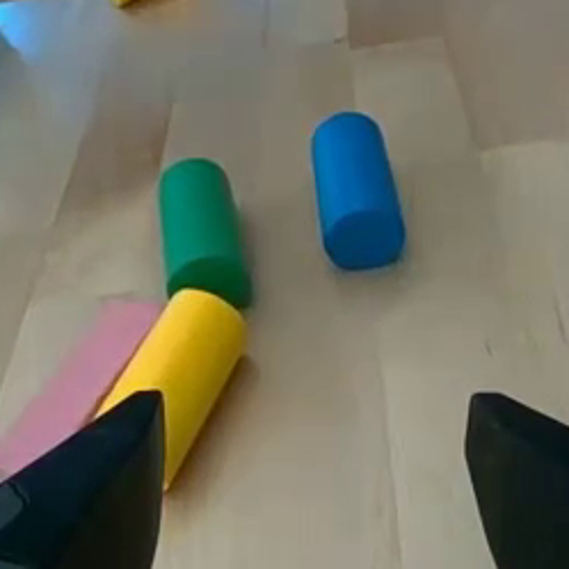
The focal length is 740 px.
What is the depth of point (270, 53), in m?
0.40
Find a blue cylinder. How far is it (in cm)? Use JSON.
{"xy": [364, 229], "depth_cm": 25.9}
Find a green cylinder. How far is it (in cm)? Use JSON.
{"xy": [206, 268], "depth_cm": 25.8}
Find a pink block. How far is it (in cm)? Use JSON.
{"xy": [58, 410], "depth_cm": 24.4}
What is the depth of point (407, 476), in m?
0.22
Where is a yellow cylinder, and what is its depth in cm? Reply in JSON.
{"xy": [190, 350], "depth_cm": 23.4}
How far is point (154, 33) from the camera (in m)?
0.45
